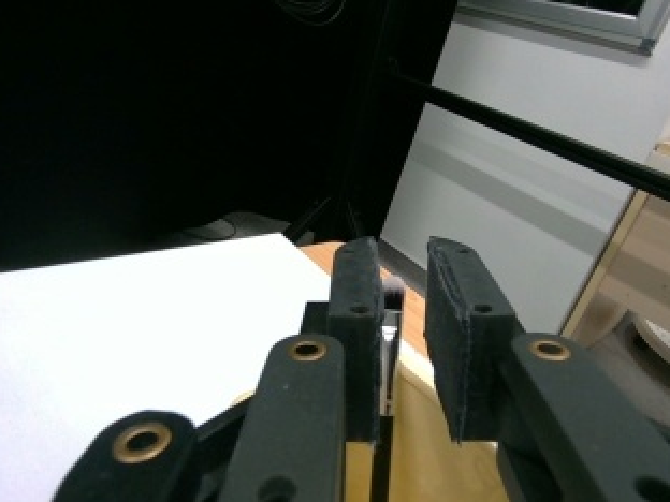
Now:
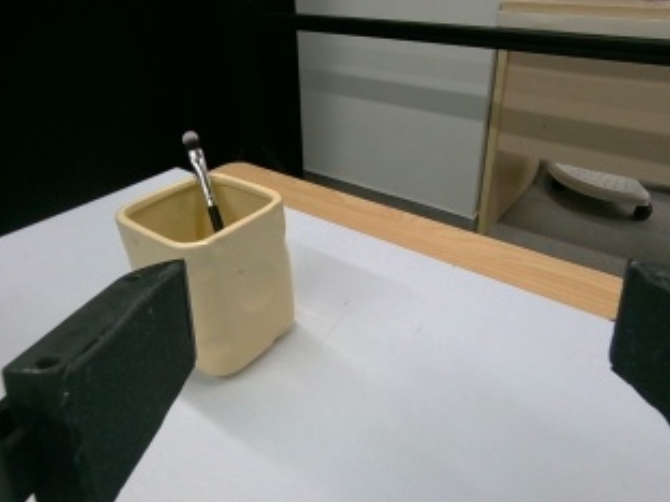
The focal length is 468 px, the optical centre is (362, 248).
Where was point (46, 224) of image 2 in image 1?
[107, 265]
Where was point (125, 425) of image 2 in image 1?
on the gripper
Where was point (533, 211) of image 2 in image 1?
[609, 364]
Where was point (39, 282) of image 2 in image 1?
[65, 367]
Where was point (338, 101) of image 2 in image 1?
[438, 182]
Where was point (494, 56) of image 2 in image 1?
[631, 195]
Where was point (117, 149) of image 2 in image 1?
[207, 160]
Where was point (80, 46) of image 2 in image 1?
[213, 52]
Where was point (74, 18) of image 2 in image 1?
[218, 25]
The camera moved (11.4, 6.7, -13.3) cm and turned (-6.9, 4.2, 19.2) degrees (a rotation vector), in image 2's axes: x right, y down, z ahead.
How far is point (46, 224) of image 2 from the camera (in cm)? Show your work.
Match in image 1: (107, 265)
Lens distortion: small
Without the rotation = (107, 265) rotated by (6.9, -4.2, -19.2) degrees = (75, 301)
Shift in y = 301 - 224 = 77 px
Pixels from centre = 301 - 248 = 53 px
Depth = (focal length * move down - pixels from centre * move ahead) / shift = (468 * 6.7 - 53 * (-13.3)) / 77 = (3135.6 - (-704.9)) / 77 = 3840.5 / 77 = 49.9 cm
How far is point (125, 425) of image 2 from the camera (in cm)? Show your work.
Match in image 1: it moves with the camera, so can't triangulate
Estimated depth ≈ 6.4 cm
